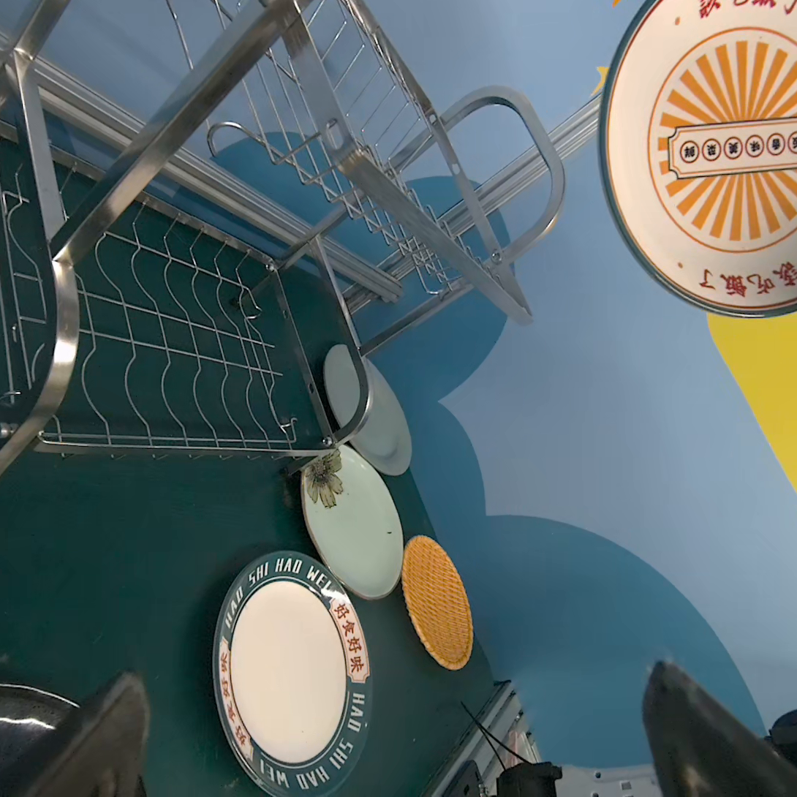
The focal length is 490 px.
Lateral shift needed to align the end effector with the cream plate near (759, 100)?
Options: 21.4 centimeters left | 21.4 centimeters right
21.4 centimeters right
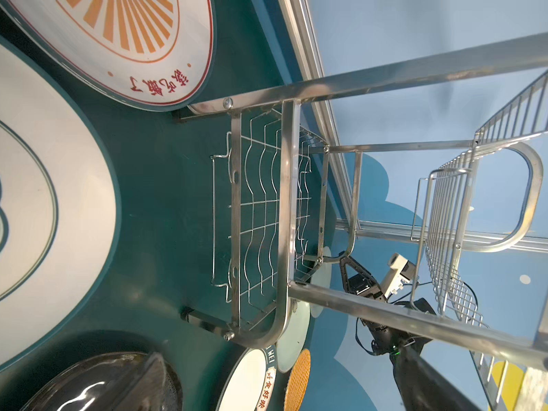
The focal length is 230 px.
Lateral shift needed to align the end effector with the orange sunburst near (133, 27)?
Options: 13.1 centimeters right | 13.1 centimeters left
13.1 centimeters left
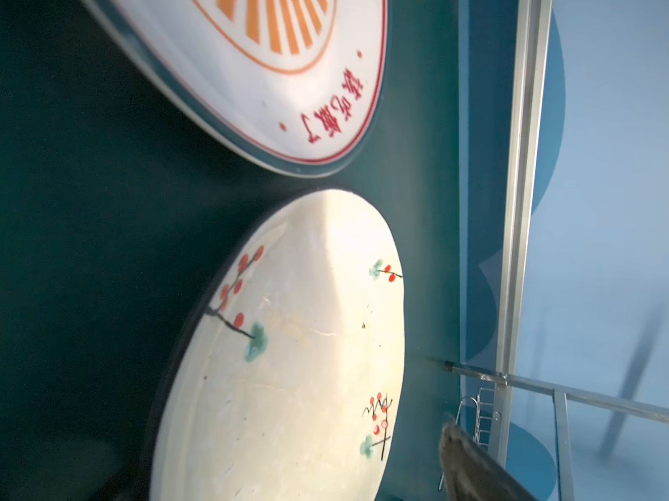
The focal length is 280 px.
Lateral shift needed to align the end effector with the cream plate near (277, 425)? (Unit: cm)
1.5 centimeters left
